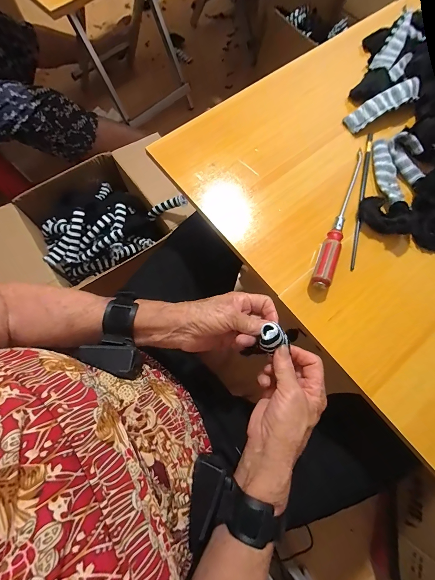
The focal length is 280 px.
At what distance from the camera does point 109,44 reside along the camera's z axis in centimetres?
110.6

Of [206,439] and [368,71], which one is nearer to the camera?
[206,439]

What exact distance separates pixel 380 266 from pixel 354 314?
0.264 feet

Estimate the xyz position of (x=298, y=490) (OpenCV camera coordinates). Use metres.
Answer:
(0.136, 0.337, 0.466)

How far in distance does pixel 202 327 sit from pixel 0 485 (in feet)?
0.65

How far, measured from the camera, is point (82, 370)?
0.27 m

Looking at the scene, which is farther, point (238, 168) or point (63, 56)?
point (63, 56)

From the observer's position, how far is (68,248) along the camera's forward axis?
622 millimetres

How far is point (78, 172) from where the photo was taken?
730 millimetres

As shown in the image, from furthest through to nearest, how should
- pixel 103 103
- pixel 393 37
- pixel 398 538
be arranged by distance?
1. pixel 103 103
2. pixel 398 538
3. pixel 393 37

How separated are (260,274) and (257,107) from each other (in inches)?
11.10

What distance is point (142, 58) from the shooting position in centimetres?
122.4

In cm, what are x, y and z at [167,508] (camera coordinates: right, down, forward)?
(-4.7, 20.6, 26.1)

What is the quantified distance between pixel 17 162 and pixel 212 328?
1.19 m

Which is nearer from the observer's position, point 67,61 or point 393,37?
point 393,37

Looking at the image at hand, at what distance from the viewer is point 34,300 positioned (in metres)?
0.32

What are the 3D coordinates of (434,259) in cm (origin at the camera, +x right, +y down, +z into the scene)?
(29.9, -4.3, 38.4)

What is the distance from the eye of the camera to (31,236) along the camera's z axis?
674 millimetres

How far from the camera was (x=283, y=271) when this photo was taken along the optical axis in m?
0.37

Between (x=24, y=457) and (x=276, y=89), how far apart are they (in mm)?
569

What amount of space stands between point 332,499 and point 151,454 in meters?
0.34

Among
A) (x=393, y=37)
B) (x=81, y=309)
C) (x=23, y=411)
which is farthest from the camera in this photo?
(x=393, y=37)

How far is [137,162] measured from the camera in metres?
0.75
